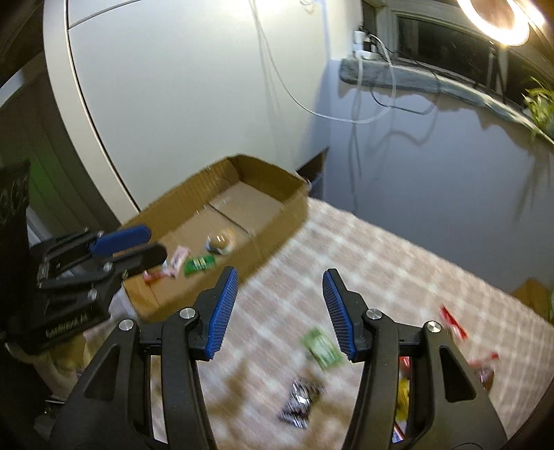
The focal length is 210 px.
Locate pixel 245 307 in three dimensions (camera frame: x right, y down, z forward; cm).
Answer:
(-3.8, 10.2, 22.9)

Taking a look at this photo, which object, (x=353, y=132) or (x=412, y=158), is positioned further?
(x=353, y=132)

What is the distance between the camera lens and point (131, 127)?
9.66 inches

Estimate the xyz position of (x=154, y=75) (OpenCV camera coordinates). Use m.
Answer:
(-0.190, -0.219, 0.230)

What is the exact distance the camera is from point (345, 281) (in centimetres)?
23.8

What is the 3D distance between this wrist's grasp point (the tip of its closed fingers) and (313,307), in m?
0.117

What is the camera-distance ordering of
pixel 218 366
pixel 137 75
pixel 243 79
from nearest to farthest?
1. pixel 218 366
2. pixel 137 75
3. pixel 243 79

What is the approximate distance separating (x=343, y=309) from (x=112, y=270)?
0.134 m

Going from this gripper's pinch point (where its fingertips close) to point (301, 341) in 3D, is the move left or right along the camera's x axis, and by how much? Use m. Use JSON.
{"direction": "right", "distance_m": 0.023}

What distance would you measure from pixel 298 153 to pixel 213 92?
1.116ft

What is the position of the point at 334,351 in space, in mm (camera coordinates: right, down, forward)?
(57, 135, 182)

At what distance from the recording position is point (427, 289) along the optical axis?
0.680 feet

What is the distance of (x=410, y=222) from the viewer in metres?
0.664

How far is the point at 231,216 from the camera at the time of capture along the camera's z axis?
32.9 centimetres

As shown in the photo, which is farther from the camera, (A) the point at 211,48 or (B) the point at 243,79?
(B) the point at 243,79

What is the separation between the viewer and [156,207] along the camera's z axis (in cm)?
29.2

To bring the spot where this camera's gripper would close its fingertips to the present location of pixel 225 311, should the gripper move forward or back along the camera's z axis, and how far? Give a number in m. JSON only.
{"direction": "back", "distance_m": 0.043}

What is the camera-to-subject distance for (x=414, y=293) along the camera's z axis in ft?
0.684

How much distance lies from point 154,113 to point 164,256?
0.255 m

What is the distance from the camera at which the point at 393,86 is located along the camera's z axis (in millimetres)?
435

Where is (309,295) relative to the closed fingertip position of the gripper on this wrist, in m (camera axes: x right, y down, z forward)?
(0.034, 0.051, 0.103)

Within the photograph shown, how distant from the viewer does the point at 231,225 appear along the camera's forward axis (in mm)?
317

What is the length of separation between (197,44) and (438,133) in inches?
23.77

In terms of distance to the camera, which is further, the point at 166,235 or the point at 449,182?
the point at 449,182

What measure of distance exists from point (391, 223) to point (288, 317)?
67.0 centimetres

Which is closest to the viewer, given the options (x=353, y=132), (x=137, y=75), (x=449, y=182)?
(x=137, y=75)

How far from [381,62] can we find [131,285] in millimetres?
724
